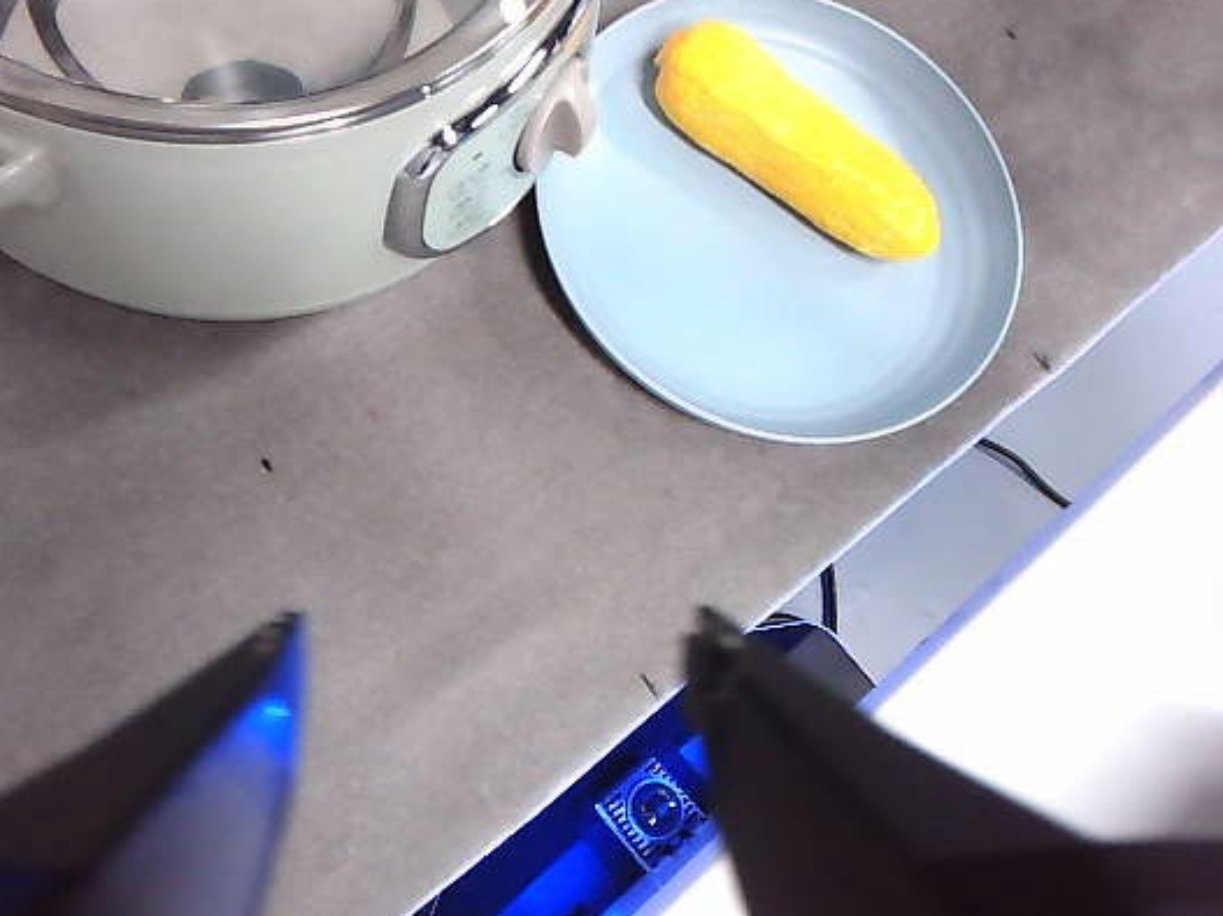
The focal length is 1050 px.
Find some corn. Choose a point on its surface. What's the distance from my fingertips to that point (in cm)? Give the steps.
Where the fingertips would meet: pixel (495, 644), depth ≈ 13.3 cm
Corn: pixel (724, 91), depth ≈ 41.7 cm
Ahead = object depth − fingertip depth = 41.7 − 13.3 = 28.4 cm
Right of the fingertips ≈ 9.0 cm
Down from the fingertips ≈ -16.1 cm
Distance = √(ahead² + right² + down²) = √(28.4² + 9.0² + (-16.1)²) = 33.9 cm
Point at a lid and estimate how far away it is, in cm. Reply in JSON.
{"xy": [217, 5], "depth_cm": 40.6}
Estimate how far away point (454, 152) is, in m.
0.312
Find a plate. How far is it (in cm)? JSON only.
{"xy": [782, 335], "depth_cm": 41.5}
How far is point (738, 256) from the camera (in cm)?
42.2
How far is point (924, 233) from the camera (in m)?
0.415
